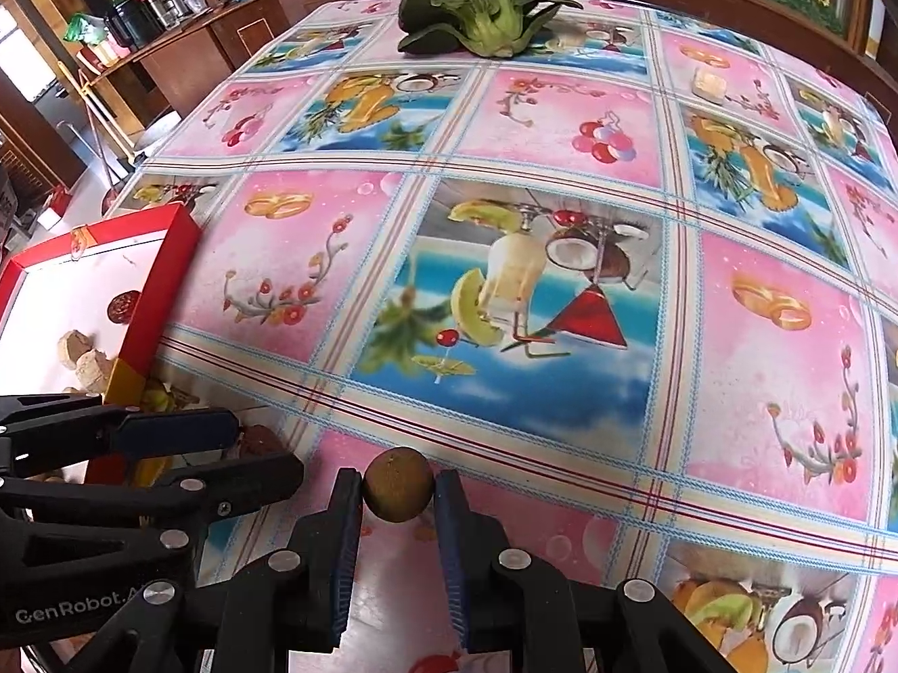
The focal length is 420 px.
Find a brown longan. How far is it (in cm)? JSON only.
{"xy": [399, 485], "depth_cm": 11.3}
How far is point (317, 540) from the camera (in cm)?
8.7
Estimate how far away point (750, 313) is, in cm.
14.2
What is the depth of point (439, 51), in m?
0.29
